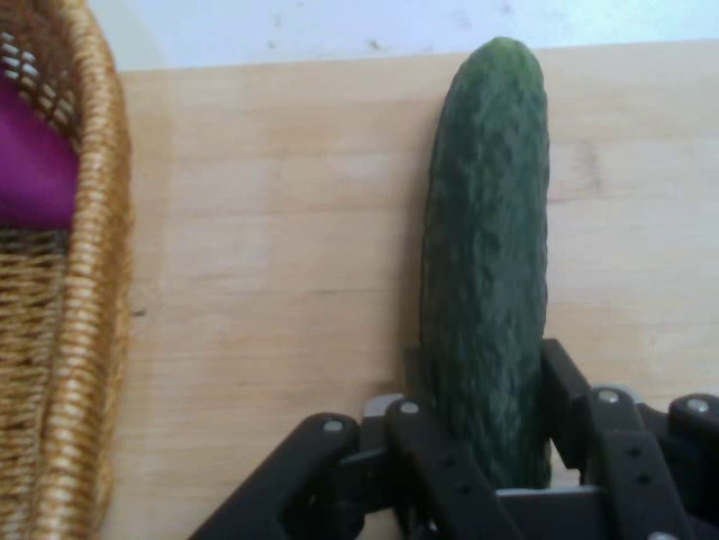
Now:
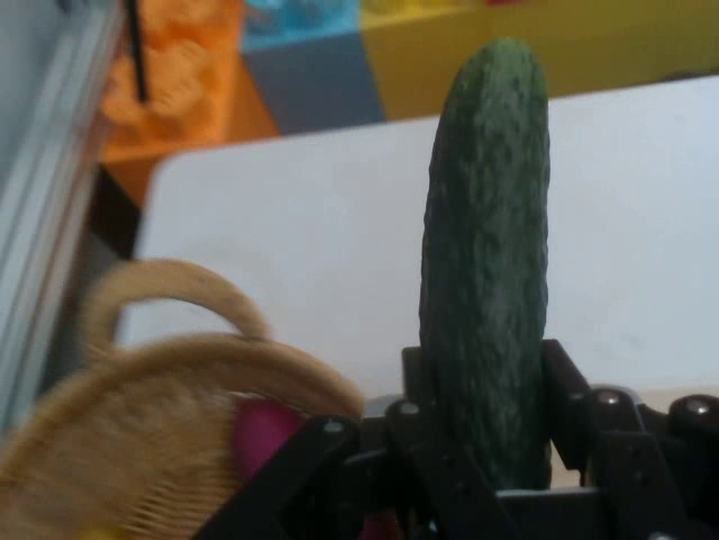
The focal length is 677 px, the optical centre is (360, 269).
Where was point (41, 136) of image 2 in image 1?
out of view
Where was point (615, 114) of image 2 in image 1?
out of view
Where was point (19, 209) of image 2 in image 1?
out of view
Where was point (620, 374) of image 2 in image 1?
[480, 40]
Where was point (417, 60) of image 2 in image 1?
out of view
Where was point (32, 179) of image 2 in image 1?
out of view
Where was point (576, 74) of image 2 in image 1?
out of view
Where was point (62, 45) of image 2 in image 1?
out of view
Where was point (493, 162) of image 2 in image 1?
moved
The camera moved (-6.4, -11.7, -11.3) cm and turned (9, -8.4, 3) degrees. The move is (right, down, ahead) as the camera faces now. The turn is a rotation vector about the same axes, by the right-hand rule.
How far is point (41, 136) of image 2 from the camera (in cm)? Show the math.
Same point in image 1: out of view, so can't triangulate
Estimated depth ≈ 72.8 cm
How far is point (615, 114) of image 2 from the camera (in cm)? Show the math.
Same point in image 1: out of view, so can't triangulate
Estimated depth ≈ 50.8 cm
